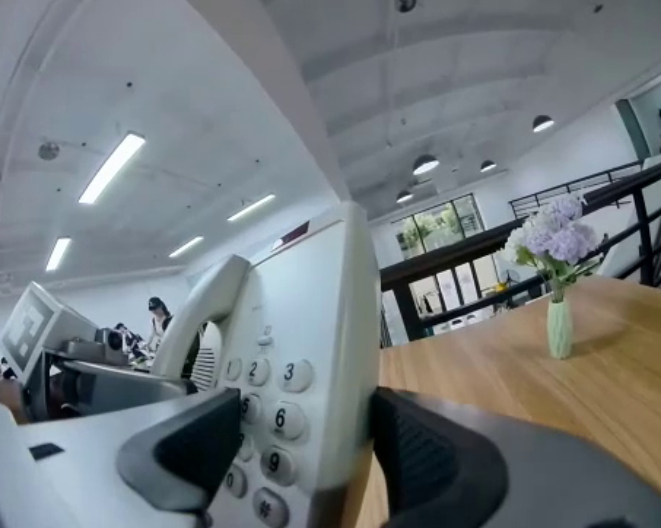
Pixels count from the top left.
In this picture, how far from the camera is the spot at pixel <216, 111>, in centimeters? 254.3 cm
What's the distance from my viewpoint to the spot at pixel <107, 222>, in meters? 3.159 m
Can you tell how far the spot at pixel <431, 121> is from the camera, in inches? 171.3 in
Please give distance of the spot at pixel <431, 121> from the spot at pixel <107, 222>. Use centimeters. 718.4 cm
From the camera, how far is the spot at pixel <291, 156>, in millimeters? 4342 mm
